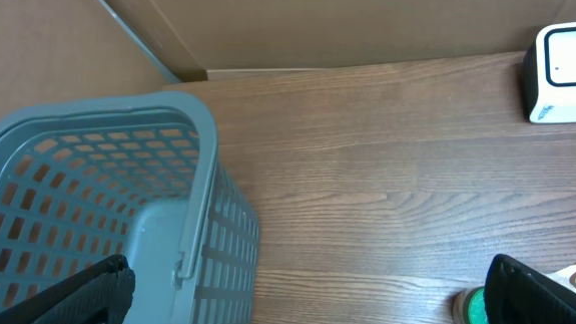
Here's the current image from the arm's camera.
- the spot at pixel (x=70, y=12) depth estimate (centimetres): 55
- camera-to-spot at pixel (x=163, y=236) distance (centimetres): 58
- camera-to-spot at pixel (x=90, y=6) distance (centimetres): 58
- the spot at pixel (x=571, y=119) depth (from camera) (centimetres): 47
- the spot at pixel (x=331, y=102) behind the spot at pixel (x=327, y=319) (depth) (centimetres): 14
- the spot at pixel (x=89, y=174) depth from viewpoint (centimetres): 46
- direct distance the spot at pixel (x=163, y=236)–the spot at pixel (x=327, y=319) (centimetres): 31
